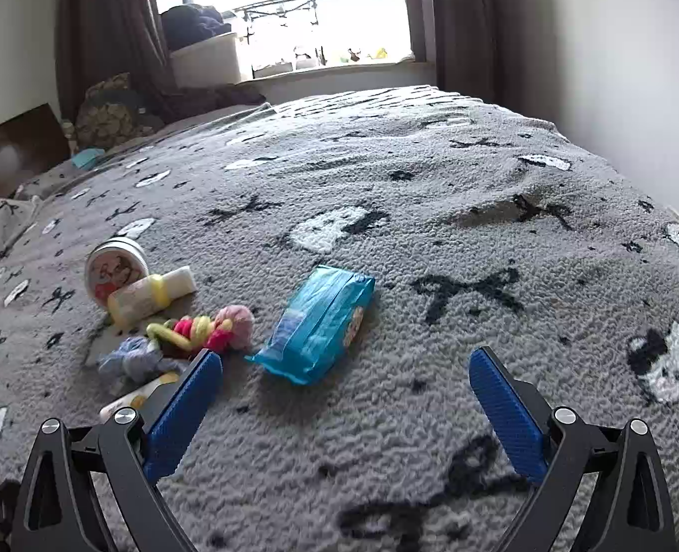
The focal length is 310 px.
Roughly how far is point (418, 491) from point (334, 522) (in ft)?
0.129

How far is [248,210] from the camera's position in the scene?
0.349 m

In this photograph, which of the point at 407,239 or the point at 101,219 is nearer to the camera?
the point at 407,239

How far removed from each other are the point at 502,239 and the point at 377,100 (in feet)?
2.717

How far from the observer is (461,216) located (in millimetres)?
269

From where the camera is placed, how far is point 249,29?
1.322 m

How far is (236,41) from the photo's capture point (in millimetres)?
1226

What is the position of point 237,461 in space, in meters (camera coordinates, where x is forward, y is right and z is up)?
(0.130, -0.052, -0.095)

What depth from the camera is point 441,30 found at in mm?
1117

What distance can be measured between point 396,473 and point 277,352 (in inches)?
3.58

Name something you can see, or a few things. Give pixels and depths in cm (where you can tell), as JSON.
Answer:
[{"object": "blue pack", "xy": [319, 323], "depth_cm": 17.7}, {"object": "tube", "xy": [136, 396], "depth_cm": 14.9}, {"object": "curtained window", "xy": [294, 3]}, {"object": "tin", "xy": [116, 273], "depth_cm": 22.1}, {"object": "white wall", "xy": [618, 63]}]

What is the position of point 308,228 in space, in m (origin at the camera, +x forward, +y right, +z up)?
(0.295, -0.030, 0.046)

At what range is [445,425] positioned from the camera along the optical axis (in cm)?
13.1

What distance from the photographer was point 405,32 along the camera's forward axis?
4.271 ft

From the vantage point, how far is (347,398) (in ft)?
0.503

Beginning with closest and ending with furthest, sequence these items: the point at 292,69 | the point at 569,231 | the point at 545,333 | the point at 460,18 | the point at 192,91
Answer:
the point at 545,333 < the point at 569,231 < the point at 460,18 < the point at 192,91 < the point at 292,69

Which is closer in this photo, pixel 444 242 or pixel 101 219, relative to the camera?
pixel 444 242
